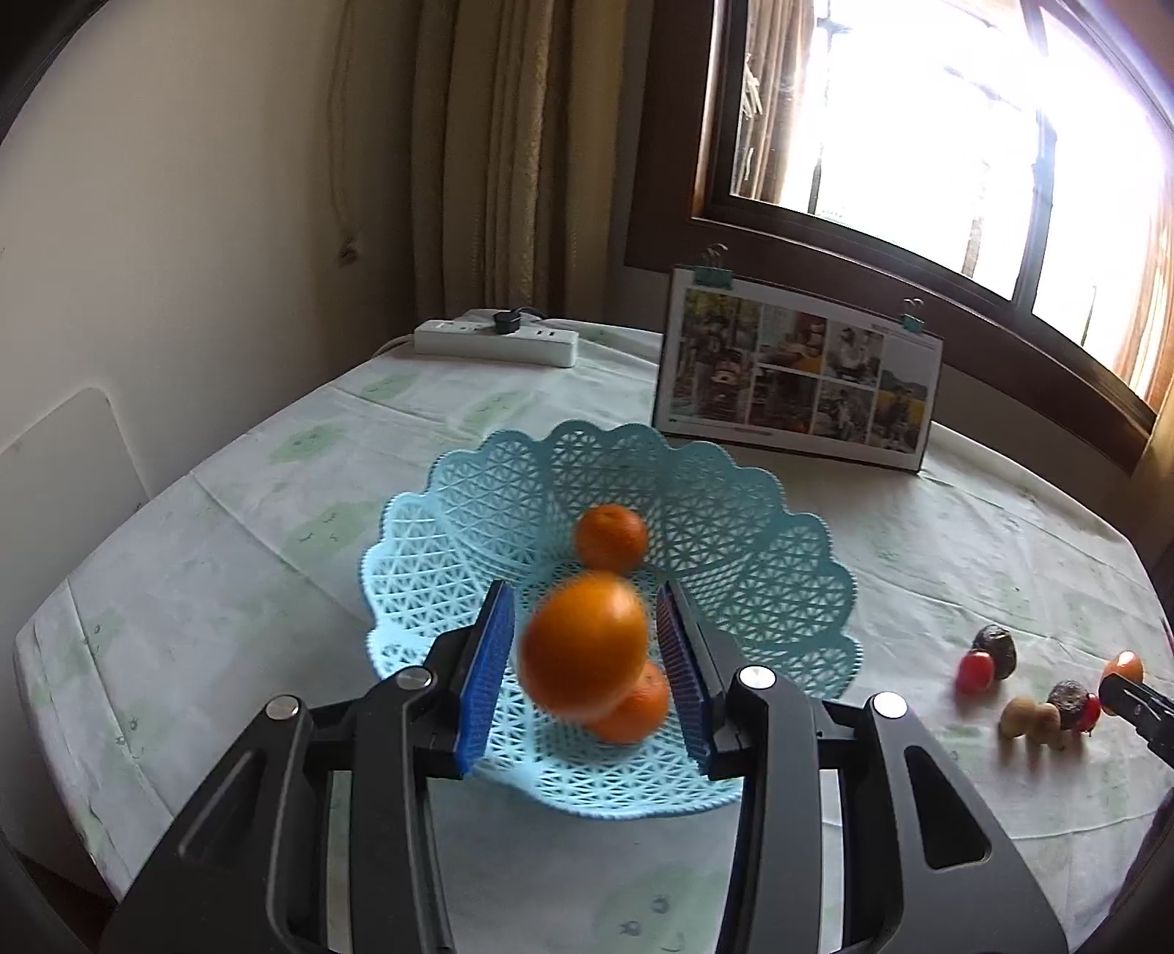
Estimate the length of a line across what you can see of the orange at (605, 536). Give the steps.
Real size ≈ 3.8 cm
Edge pixels: (575, 531), (646, 543)
Apparent size = √((646 - 575)² + (543 - 531)²) = 72 px
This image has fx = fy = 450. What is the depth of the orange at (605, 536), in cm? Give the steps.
Depth = focal length × real size / apparent size = 450 × 3.8 / 72 = 23.8 cm
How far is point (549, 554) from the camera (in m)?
0.251
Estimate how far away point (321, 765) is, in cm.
6.0
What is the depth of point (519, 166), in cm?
57.9
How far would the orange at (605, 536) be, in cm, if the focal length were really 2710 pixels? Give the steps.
Depth = focal length × real size / apparent size = 2710 × 3.8 / 72 = 143.0 cm
